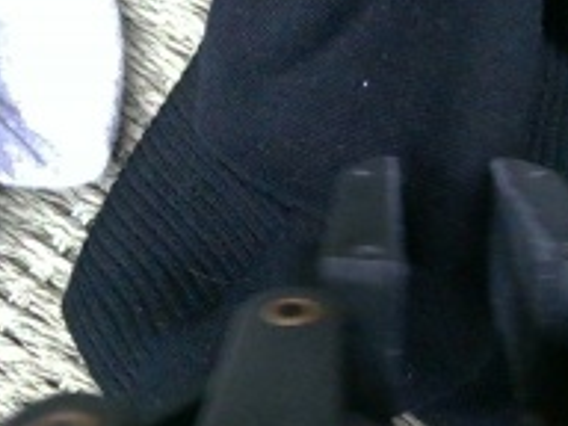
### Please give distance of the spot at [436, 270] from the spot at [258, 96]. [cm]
The distance is about 4.6 cm.

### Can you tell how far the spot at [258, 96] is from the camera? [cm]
Roughly 12.1 cm.

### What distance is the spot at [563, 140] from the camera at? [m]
Looks like 0.120 m.

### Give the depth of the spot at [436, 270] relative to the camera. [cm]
Its depth is about 10.2 cm.

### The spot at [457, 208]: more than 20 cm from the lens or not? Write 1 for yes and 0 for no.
0

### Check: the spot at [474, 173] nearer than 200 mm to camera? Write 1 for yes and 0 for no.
1

